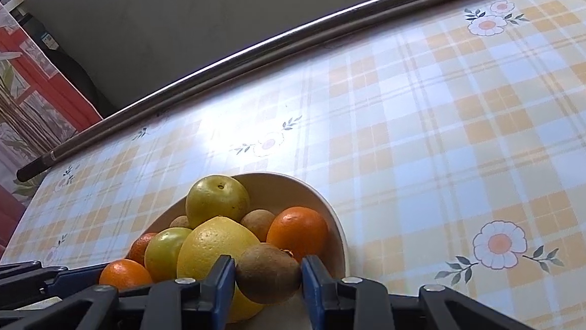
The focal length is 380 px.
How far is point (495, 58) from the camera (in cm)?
26.0
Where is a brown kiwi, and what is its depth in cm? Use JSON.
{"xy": [269, 274], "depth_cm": 12.5}
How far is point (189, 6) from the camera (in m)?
1.403
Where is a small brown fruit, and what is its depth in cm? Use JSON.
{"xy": [255, 217], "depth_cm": 24.6}
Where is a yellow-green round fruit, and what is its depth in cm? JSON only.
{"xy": [213, 196], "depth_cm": 25.4}
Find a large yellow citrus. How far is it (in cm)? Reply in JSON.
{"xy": [218, 235], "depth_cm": 20.7}
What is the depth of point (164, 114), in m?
0.514
